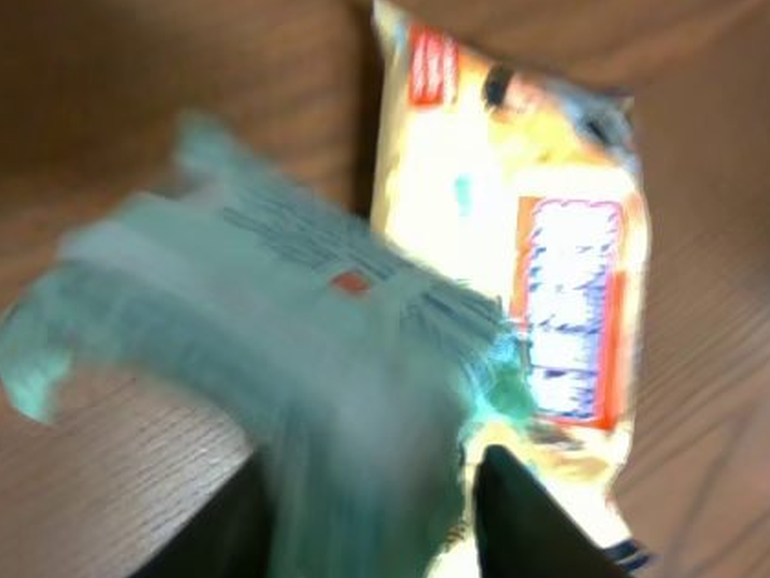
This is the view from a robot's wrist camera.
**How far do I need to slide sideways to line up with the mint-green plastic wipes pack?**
0.021 metres to the left

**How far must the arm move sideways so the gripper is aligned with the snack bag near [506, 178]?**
0.047 metres to the right

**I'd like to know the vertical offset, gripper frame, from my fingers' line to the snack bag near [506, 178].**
0.008 metres up

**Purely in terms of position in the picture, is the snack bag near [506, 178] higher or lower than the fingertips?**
higher

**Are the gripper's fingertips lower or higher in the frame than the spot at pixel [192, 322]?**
lower

